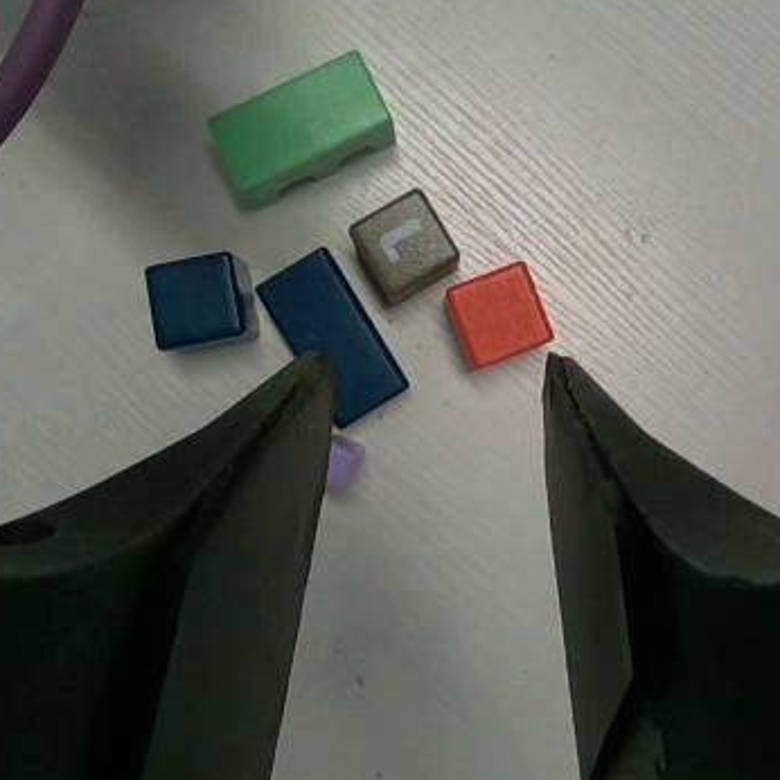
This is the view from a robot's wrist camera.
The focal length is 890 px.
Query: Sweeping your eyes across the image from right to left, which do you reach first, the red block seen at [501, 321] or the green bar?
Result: the red block
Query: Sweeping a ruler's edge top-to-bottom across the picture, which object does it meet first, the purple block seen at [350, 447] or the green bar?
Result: the green bar
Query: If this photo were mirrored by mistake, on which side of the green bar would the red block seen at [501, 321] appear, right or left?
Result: left
